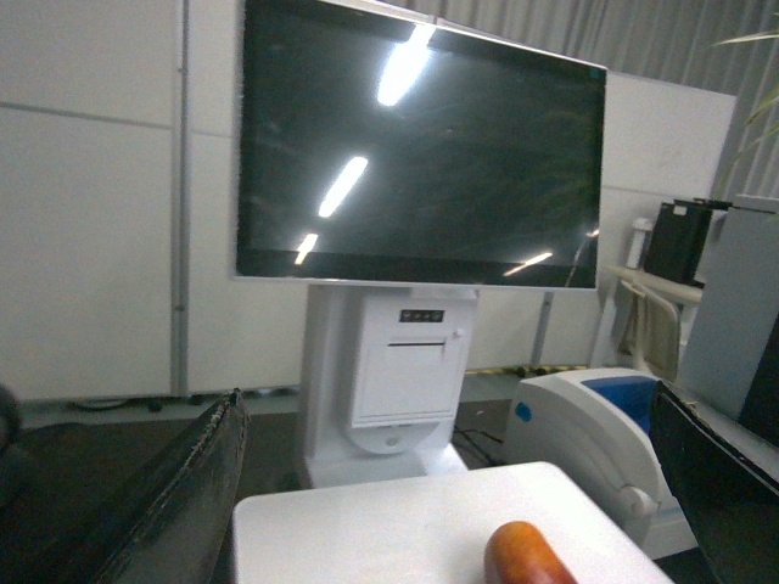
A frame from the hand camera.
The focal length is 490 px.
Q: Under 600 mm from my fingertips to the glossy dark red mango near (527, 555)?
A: Yes.
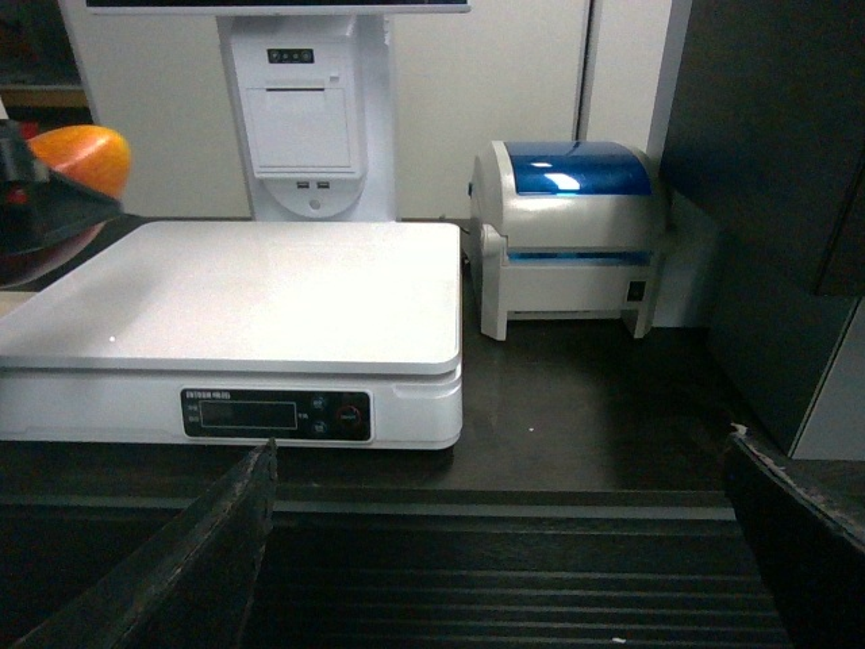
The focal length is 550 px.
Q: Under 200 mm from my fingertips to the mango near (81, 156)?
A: No.
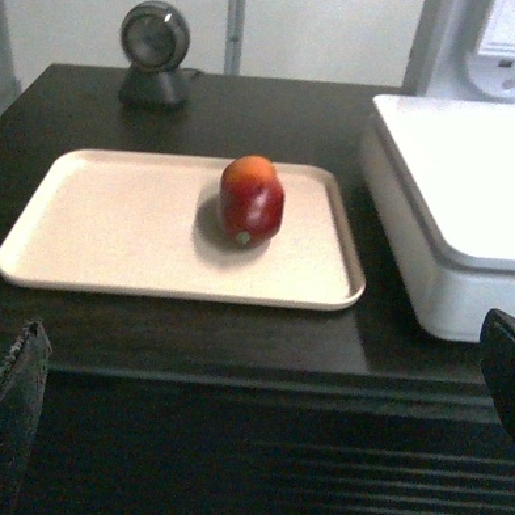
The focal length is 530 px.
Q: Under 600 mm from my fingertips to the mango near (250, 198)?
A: Yes.
